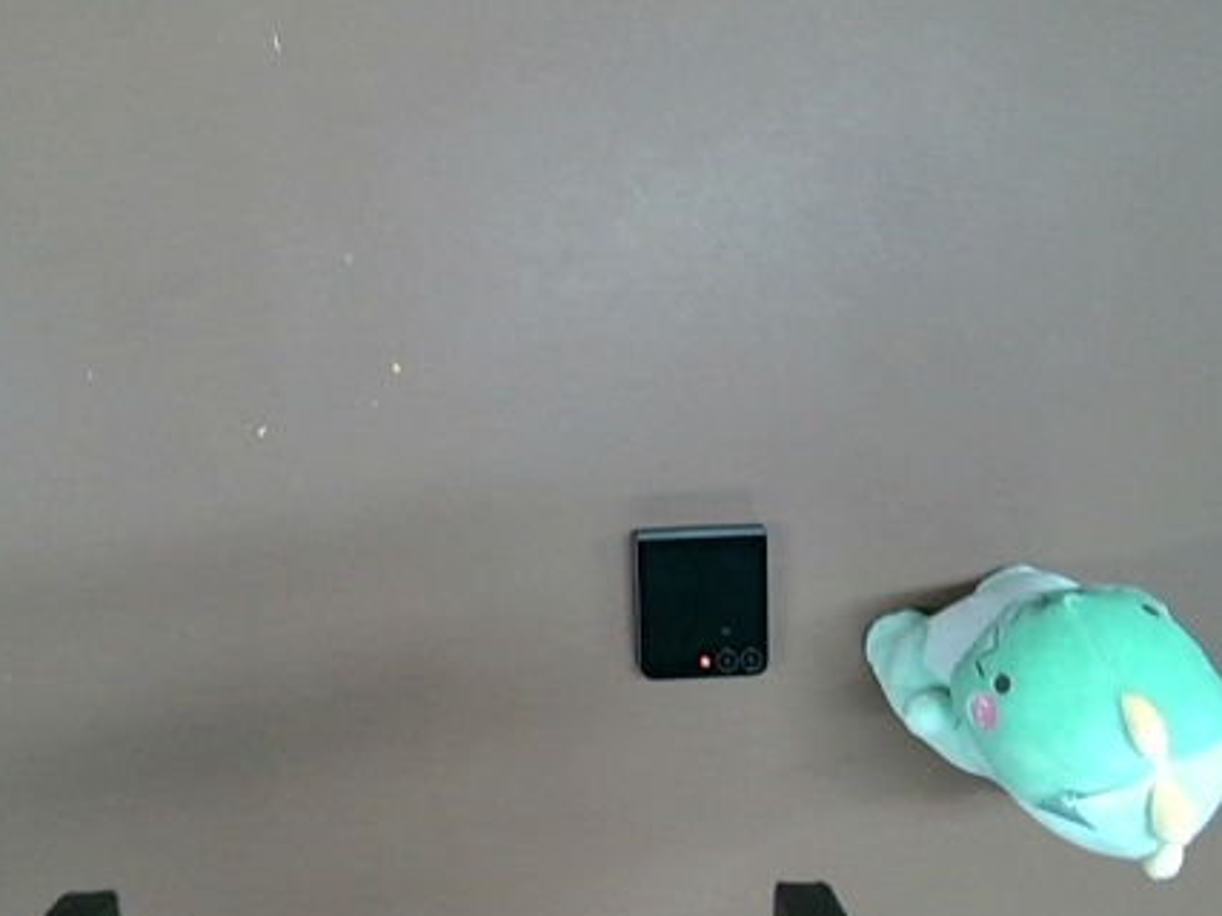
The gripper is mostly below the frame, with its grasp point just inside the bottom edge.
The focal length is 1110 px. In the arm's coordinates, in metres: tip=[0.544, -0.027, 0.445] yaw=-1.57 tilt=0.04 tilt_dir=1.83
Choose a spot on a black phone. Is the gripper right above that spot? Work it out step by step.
Black phone: pixel (702, 602)
Going straight down, the gripper lands at: (528, 511)
Offset right in the image ≈ 0.094 m
Offset up in the image ≈ -0.048 m
Image right, in the arm's axes = (cos(yaw), sin(yaw)) = (cos(-1.57), sin(-1.57)) = (0.001, -1.000)
Image up, in the arm's axes = (-sin(yaw), cos(yaw)) = (1.000, 0.001)
Move = offset right × image right + offset up × image up = 0.094 × (0.001, -1.000) + (-0.048) × (1.000, 0.001) = (-0.048, -0.094) m
Target = tip + move = (0.544, -0.027) + (-0.048, -0.094) = (0.496, -0.121) m
Length of the move = √((-0.048)² + (-0.094)²) = 0.106 m
Lined up (within 0.02 m)? 0.106 ≥ 0.02, so no
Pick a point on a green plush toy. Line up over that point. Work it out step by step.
Green plush toy: pixel (1074, 711)
Going straight down, the gripper lands at: (528, 511)
Offset right in the image ≈ 0.221 m
Offset up in the image ≈ -0.058 m
Image right, in the arm's axes = (cos(yaw), sin(yaw)) = (cos(-1.57), sin(-1.57)) = (0.001, -1.000)
Image up, in the arm's axes = (-sin(yaw), cos(yaw)) = (1.000, 0.001)
Move = offset right × image right + offset up × image up = 0.221 × (0.001, -1.000) + (-0.058) × (1.000, 0.001) = (-0.058, -0.221) m
Target = tip + move = (0.544, -0.027) + (-0.058, -0.221) = (0.486, -0.248) m
Length of the move = √((-0.058)² + (-0.221)²) = 0.228 m
Already lined up (within 0.02 m)? 0.228 ≥ 0.02, so no
